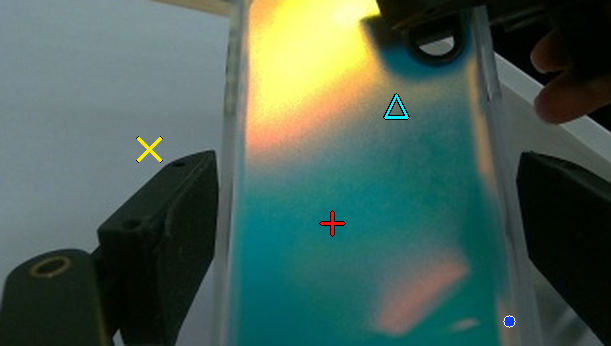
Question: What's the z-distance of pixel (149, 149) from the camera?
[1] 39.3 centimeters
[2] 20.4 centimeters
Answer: [2]

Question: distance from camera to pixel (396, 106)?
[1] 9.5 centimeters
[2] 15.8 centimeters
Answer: [1]

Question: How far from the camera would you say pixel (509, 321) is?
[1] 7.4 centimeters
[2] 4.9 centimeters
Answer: [1]

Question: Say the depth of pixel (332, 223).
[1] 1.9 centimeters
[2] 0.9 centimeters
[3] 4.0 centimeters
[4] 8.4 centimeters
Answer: [4]

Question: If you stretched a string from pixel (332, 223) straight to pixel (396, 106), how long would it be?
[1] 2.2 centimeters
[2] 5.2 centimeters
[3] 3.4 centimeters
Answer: [3]

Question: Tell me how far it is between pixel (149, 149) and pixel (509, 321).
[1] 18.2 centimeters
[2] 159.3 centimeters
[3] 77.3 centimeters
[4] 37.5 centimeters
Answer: [1]

